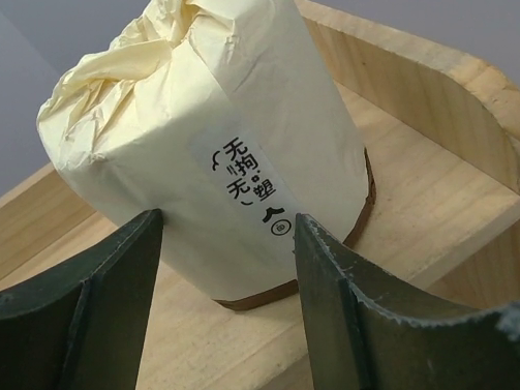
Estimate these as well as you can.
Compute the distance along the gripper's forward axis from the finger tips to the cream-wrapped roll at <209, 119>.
About 0.9 centimetres.
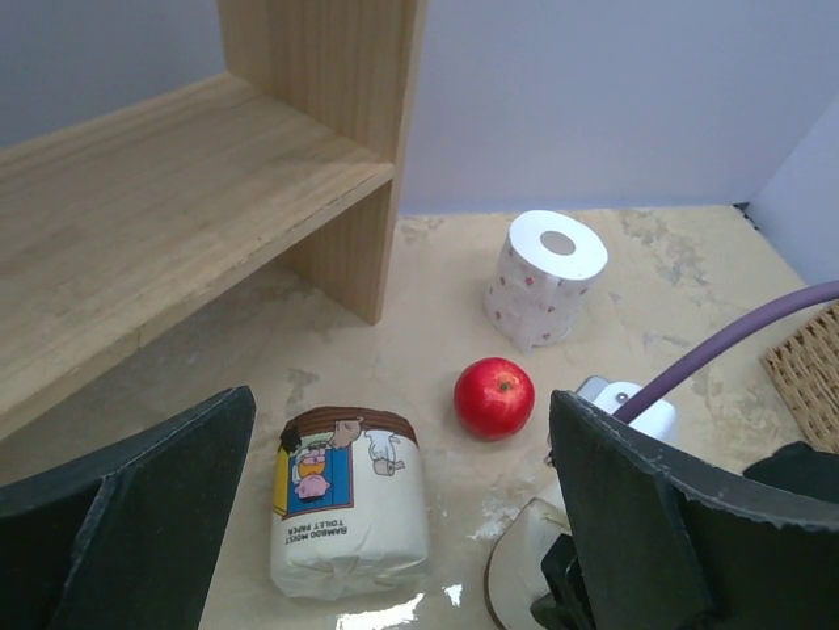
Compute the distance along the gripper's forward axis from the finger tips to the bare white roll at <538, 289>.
About 29.6 centimetres.
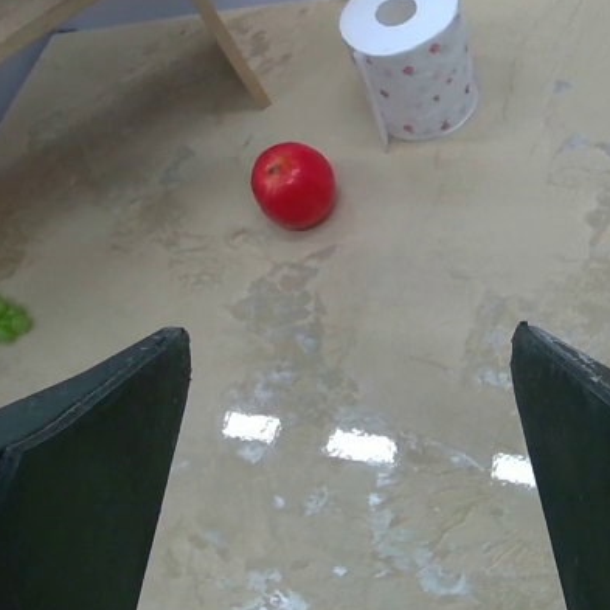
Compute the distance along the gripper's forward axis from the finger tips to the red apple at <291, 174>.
About 32.6 centimetres.
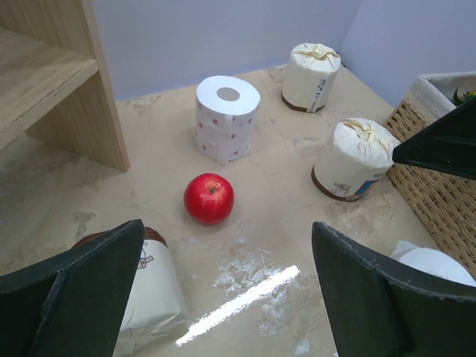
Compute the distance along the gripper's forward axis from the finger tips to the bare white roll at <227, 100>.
About 35.6 centimetres.
